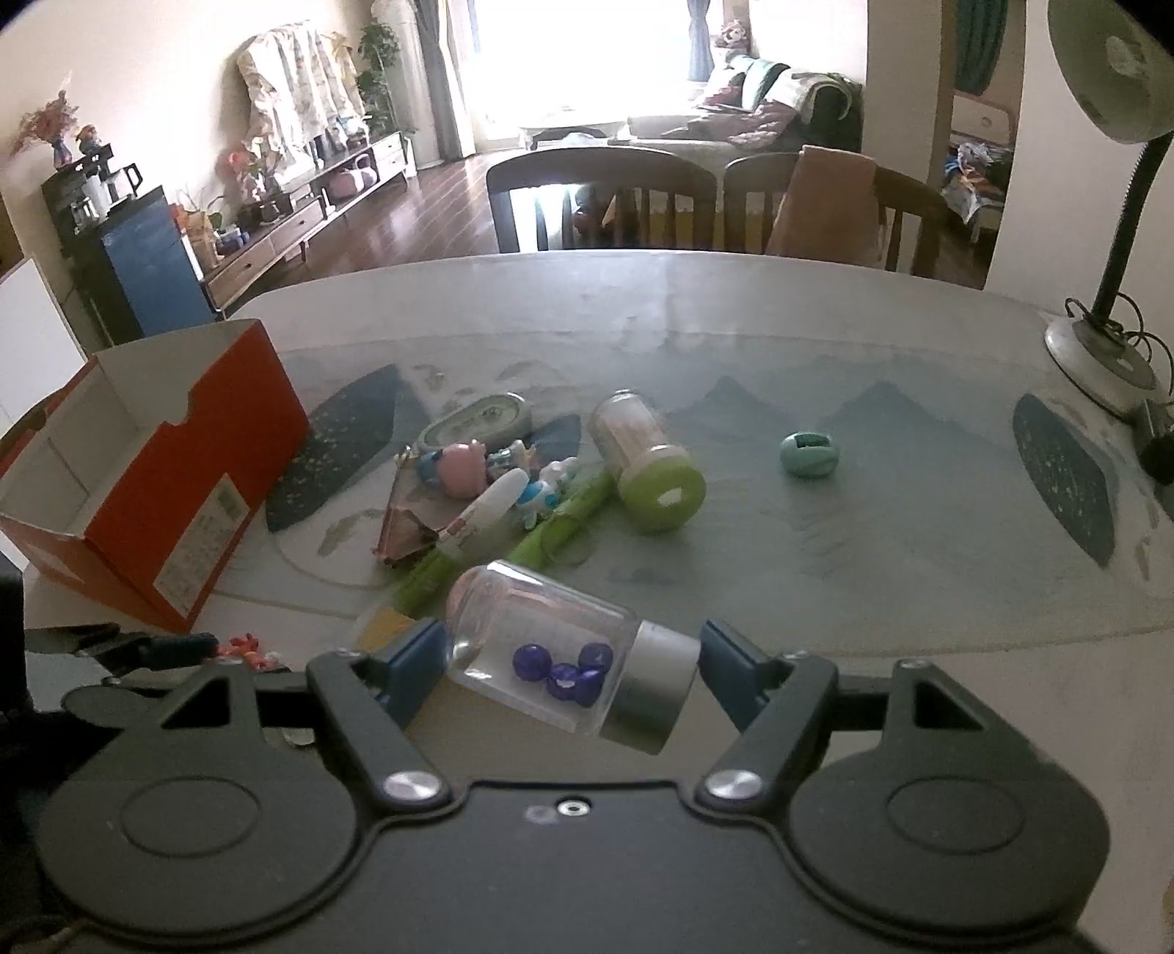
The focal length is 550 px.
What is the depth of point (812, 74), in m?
1.446
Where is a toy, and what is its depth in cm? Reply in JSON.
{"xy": [808, 455], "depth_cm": 31.7}
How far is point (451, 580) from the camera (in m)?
0.293
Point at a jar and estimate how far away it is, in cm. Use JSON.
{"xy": [564, 657], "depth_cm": 13.5}
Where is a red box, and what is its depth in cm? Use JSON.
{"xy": [132, 492], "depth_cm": 24.2}
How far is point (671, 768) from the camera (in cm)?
22.3
